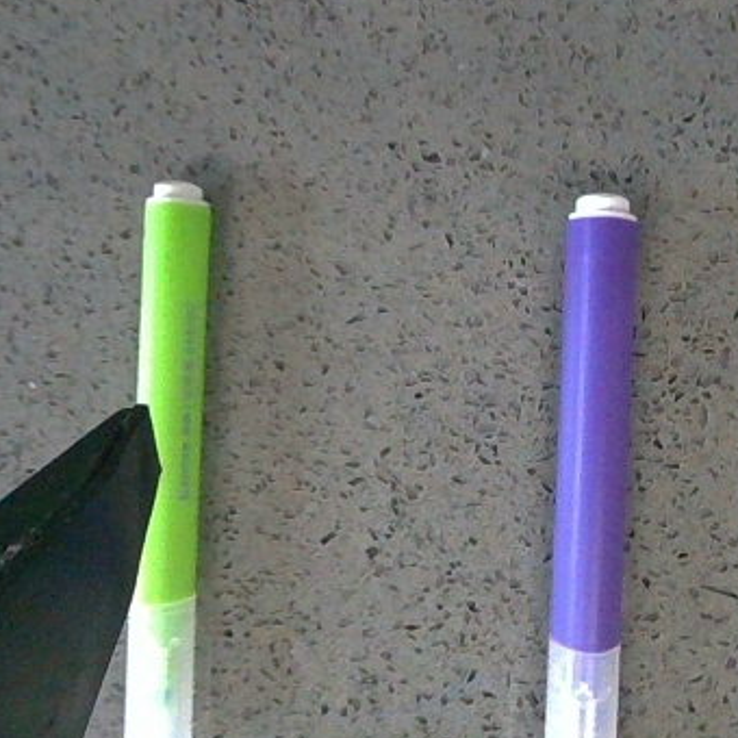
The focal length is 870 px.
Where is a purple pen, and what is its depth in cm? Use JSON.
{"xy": [600, 252], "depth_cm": 18.6}
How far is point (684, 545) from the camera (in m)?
0.19
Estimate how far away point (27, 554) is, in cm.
7.3
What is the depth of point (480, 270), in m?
0.20
